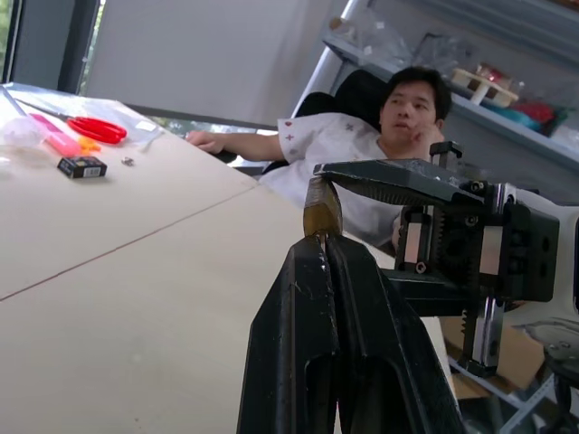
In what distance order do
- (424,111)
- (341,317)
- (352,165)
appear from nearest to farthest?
(341,317) → (352,165) → (424,111)

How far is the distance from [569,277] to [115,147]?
0.529 meters

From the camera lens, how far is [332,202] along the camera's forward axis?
10.6 cm

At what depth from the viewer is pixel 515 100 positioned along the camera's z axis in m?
1.364

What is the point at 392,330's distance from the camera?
6.1cm

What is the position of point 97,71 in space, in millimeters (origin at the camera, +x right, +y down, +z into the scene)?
(-420, -322, 774)

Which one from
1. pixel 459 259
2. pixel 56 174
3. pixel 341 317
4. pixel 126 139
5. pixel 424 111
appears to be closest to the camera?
pixel 341 317

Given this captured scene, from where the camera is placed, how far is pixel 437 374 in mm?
58

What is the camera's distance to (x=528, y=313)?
0.472 feet

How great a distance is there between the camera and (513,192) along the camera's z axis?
134mm

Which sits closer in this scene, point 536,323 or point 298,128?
point 536,323

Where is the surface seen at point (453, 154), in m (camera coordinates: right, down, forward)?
(0.073, -0.029, 0.159)

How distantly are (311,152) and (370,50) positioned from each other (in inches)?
27.05

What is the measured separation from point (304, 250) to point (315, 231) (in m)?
0.019

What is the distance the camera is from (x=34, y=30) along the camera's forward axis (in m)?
0.656

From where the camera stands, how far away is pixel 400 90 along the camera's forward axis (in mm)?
946

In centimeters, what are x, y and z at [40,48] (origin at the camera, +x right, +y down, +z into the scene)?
(-47.1, -32.3, 66.8)

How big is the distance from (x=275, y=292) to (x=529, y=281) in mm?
108

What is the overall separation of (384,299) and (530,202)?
10.3cm

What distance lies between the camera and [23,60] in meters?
0.666

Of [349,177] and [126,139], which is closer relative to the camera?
[349,177]

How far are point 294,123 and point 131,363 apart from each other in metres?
0.907
